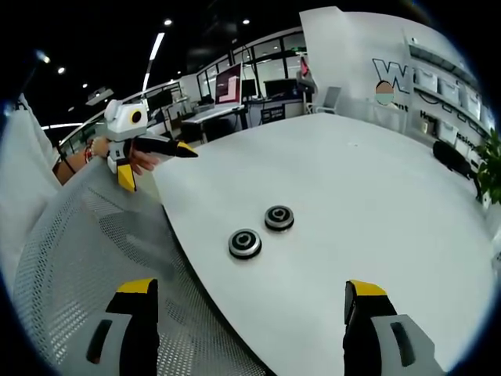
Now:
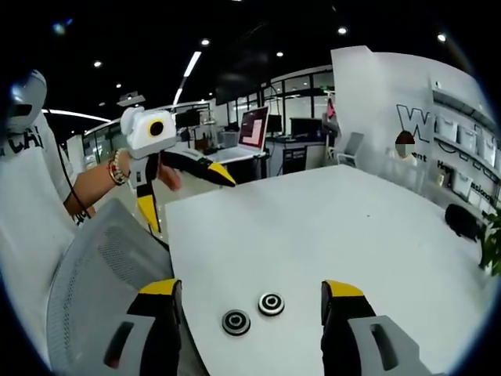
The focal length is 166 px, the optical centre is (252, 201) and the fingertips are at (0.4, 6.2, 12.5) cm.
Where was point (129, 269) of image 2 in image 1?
[117, 230]
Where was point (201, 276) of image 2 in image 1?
[197, 213]
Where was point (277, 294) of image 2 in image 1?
[283, 207]
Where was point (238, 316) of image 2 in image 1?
[246, 234]
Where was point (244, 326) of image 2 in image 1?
[254, 245]
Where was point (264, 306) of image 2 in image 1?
[272, 219]
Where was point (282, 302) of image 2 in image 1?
[290, 214]
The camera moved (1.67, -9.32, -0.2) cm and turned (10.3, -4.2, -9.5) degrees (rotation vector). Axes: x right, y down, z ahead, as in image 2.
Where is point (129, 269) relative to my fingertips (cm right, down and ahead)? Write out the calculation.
Match in image 1: (117, 230)
Lens distortion: too large to triangulate
Depth by eye: about 21.2 cm
Right of the camera: about -21.2 cm
Down from the camera: about 11.8 cm
Offset = (right, down, depth) - fingertips = (-21.2, 11.8, 21.2) - (0.4, 6.2, 12.5) = (-21.6, 5.6, 8.7) cm
Between the fingers? no
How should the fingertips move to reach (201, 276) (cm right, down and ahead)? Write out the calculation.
Match in image 1: (197, 213)
Lens distortion: too large to triangulate
Depth by eye: about 30.0 cm
Right of the camera: about -10.2 cm
Down from the camera: about 15.2 cm
Offset = (right, down, depth) - fingertips = (-10.2, 15.2, 30.0) - (0.4, 6.2, 12.5) = (-10.6, 9.0, 17.5) cm
Between the fingers? no
